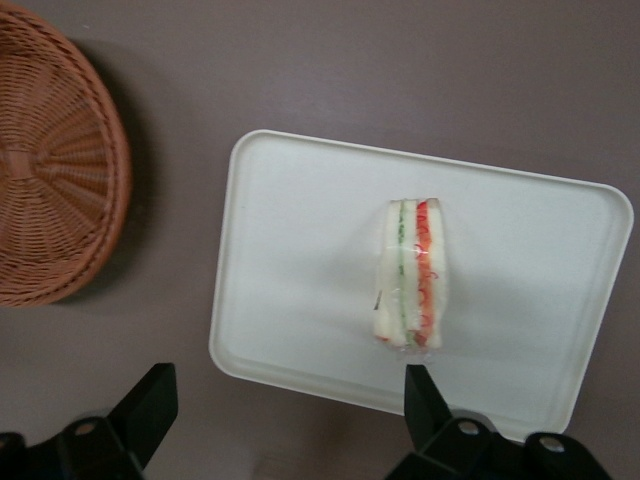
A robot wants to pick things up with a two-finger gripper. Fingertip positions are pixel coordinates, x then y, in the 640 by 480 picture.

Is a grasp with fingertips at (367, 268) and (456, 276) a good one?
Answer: Yes

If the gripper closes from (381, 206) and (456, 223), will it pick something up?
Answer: No

